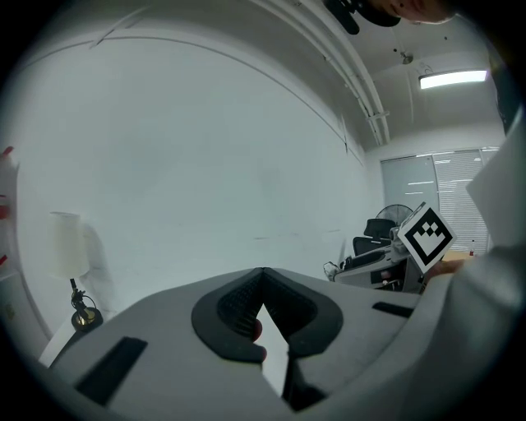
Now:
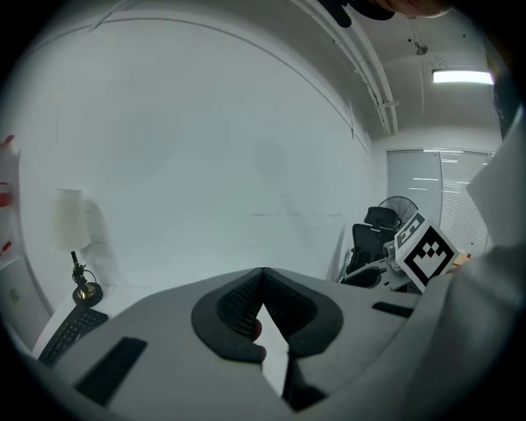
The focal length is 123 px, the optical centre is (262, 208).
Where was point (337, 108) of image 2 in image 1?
[330, 125]
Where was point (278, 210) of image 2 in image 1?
[277, 232]
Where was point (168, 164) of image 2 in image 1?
[166, 189]
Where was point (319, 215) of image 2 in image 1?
[318, 233]
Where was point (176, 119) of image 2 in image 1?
[173, 143]
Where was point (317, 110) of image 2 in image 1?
[311, 128]
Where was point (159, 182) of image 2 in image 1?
[156, 208]
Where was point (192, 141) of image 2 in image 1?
[190, 166]
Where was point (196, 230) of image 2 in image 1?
[196, 256]
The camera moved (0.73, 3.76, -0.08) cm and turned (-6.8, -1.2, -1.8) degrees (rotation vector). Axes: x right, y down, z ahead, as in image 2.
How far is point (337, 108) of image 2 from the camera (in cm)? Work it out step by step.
Same point in image 1: (330, 125)
Lens distortion: too large to triangulate
Depth by eye ≈ 97.3 cm
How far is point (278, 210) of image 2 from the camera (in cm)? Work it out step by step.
Same point in image 1: (277, 232)
Lens distortion: small
With the camera's turn undone = (277, 232) rotated by (6.8, 1.2, 1.8) degrees = (279, 218)
Parallax in y = 218 - 210 = 8 px, too small to triangulate
Depth by eye ≈ 65.6 cm
